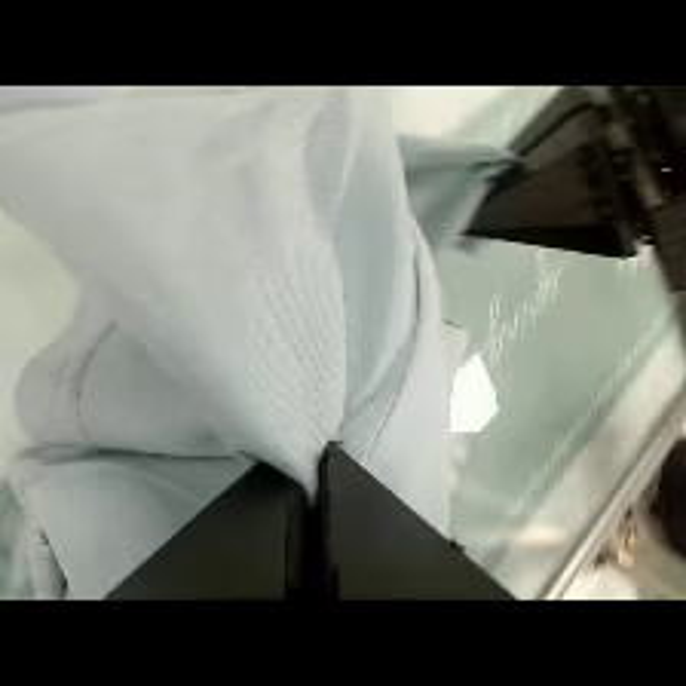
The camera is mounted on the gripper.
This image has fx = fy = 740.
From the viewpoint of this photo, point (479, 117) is 0.523 m away.
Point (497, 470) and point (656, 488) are 0.198 m apart.
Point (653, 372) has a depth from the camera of 0.650 m.
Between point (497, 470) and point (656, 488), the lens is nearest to point (497, 470).
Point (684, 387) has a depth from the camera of 0.676 m.
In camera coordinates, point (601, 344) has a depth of 0.608 m.
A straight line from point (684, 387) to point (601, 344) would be 0.129 m long.
